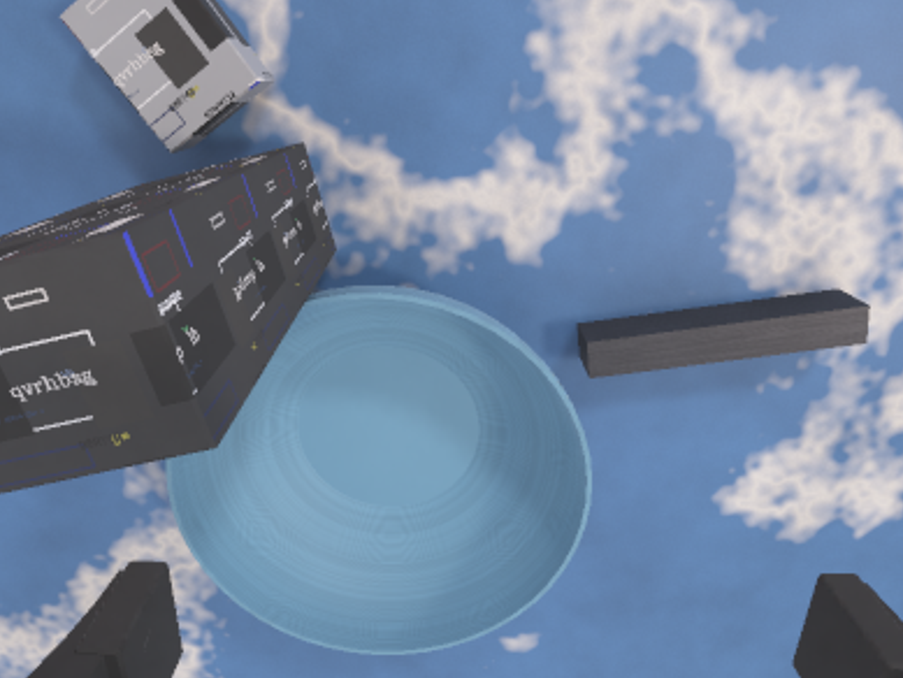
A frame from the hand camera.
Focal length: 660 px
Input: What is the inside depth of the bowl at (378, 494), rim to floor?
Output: 1.9 in
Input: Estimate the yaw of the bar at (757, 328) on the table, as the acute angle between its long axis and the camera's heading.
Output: 84 degrees
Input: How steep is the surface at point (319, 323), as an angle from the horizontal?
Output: 40 degrees
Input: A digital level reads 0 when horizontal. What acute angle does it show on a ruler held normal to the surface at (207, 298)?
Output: 0 degrees
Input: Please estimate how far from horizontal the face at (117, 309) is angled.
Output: 0 degrees
